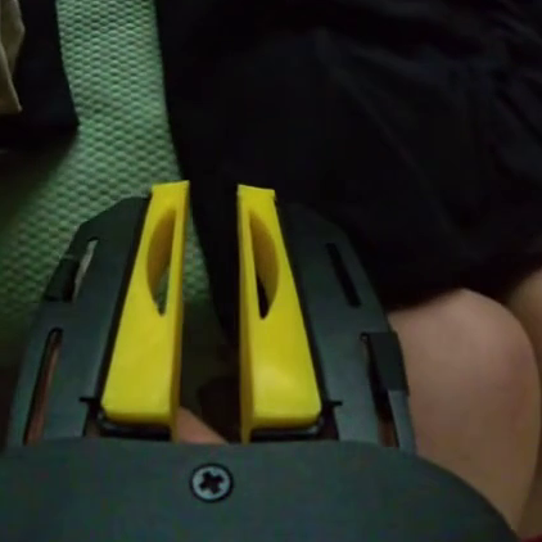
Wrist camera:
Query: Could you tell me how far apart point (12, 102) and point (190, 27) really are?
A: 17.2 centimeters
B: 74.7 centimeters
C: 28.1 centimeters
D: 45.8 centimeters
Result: A
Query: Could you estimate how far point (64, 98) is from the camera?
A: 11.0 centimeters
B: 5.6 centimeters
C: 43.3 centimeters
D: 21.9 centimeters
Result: D
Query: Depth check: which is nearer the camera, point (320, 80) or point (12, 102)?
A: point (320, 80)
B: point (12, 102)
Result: B
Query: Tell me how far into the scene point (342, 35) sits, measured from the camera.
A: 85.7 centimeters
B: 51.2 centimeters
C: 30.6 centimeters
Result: C
